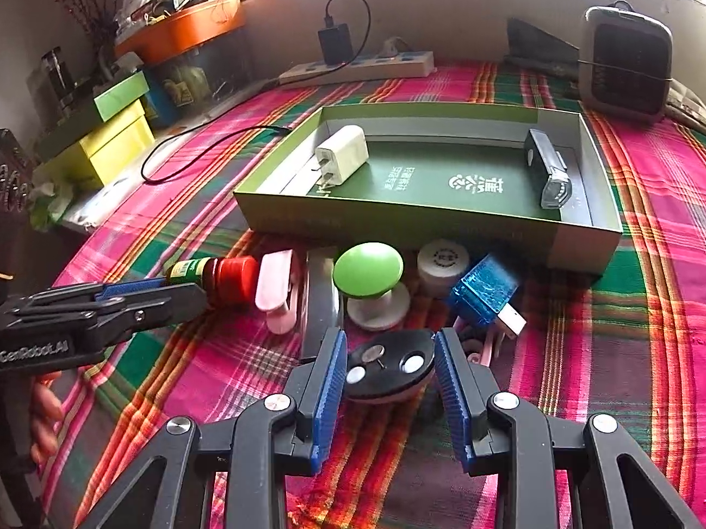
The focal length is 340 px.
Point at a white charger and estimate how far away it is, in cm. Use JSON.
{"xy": [342, 156], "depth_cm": 24.6}
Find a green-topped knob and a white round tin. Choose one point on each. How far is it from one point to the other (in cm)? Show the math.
Green-topped knob: pixel (369, 270), depth: about 15.5 cm
White round tin: pixel (443, 259), depth: about 16.9 cm
Difference across the image: about 3.7 cm
Depth difference = 16.9 - 15.5 = 1.4 cm
Total distance = sqrt(difference across the image^2 + depth difference^2) = sqrt(3.7^2 + 1.4^2) = 4.0 cm
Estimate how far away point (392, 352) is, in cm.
13.7
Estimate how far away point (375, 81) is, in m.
0.457
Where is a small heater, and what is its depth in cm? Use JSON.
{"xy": [626, 58], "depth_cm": 25.0}
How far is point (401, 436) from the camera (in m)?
0.127
